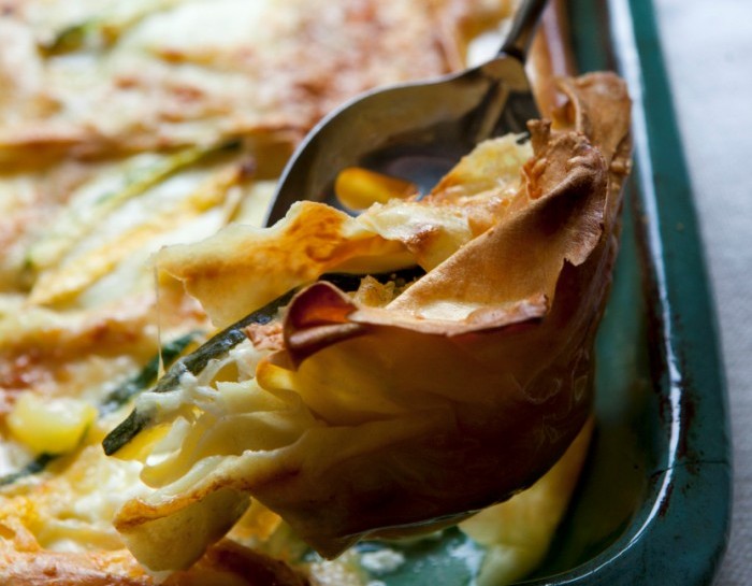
Operator: Can you tell how far the surface at 408,348 is from the camera? Round it.
Robot: About 28 centimetres
Operator: What's the distance to the green vegetable strip located at 225,347 from the camera position? Round it.
Robot: About 30 centimetres
Operator: What's the z-distance of the lasagna portion on spoon from the camera? Round it.
Robot: About 28 centimetres
Operator: Find the depth of the surface at 496,414. Round it.
Robot: About 30 centimetres
Operator: Could you check if the surface at 627,446 is closer to the camera than 15 centimetres?
Robot: No
